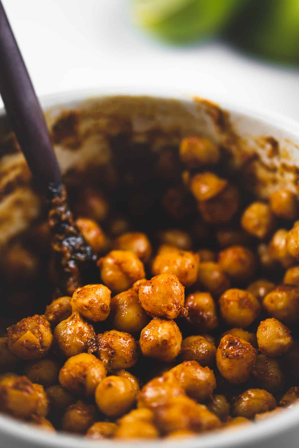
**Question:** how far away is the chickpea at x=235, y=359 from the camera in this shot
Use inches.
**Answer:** Close to 6.5 in.

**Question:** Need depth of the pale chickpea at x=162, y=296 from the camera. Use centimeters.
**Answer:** Somewhere near 16.7 cm.

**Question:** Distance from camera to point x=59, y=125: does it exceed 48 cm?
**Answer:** no

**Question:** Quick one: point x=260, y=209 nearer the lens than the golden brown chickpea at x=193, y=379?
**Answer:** no

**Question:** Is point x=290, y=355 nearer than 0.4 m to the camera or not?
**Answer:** yes

